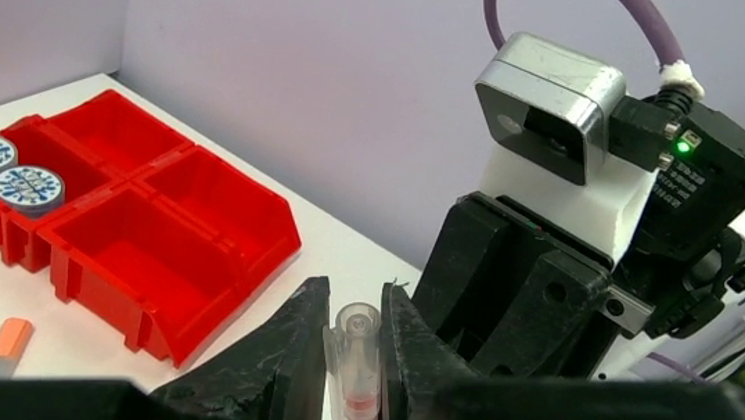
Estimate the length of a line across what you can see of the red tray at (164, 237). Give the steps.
Actual size ~ 32.2 cm
Opposite edges: (0, 132), (244, 299)
Size in the image = sqrt((244 - 0)**2 + (299 - 132)**2) = 296 px
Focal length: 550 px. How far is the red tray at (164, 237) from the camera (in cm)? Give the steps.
Depth = focal length * actual size / size in the image = 550 * 32.2 / 296 = 59.8 cm
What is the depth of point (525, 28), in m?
0.644
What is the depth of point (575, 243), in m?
0.192
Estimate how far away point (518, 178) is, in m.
0.200
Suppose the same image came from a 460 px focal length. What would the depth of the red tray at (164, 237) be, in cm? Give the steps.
Depth = focal length * actual size / size in the image = 460 * 32.2 / 296 = 50.0 cm
